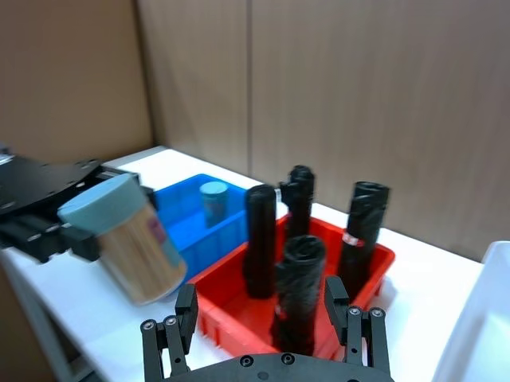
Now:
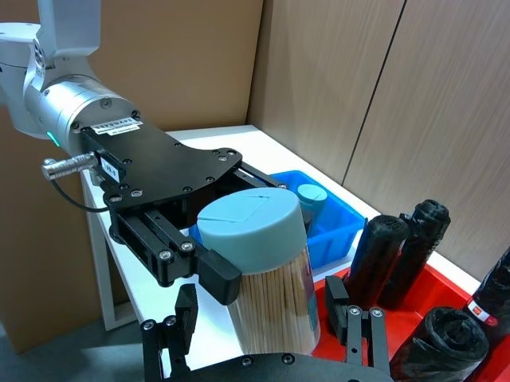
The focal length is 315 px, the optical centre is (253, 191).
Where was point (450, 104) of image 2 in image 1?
[306, 87]
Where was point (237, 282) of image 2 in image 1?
[93, 241]
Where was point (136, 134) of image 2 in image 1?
[9, 165]
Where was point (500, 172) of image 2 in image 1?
[354, 131]
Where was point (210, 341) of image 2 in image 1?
hidden
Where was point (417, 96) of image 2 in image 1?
[281, 86]
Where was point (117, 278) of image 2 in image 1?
[62, 331]
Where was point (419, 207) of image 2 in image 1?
[291, 173]
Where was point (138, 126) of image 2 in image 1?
[10, 159]
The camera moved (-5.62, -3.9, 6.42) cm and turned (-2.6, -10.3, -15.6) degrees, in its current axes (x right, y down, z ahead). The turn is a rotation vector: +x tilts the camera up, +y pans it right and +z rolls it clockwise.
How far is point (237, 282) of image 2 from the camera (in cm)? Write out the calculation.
Same point in image 1: (93, 241)
Lens distortion: small
Without the rotation = (93, 241) rotated by (2.6, 10.3, 15.6) degrees = (154, 189)
Parallax in y = 189 - 282 = -93 px
Pixels from centre = 189 - 191 = -2 px
Depth = (focal length * move down - pixels from centre * move ahead) / parallax = (315 * (-3.9) - (-2) * 6.42) / (-93) = (-1228.5 - (-12.84)) / (-93) = -1215.66 / (-93) = 13.1 cm
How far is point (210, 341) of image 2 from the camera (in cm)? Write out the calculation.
Same point in image 1: hidden, so can't triangulate
Depth by eye ~ 35.3 cm
